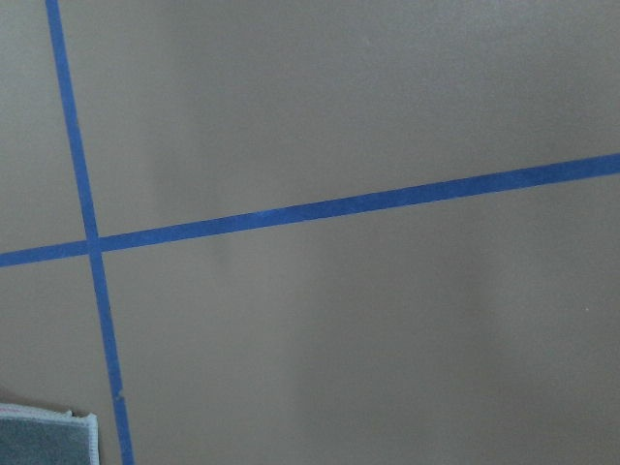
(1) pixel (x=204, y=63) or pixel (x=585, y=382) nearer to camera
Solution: pixel (x=585, y=382)
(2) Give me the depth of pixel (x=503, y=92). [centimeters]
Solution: 24 cm
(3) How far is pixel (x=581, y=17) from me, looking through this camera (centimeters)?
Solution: 23 cm
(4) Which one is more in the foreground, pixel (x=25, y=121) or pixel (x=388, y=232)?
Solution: pixel (x=388, y=232)
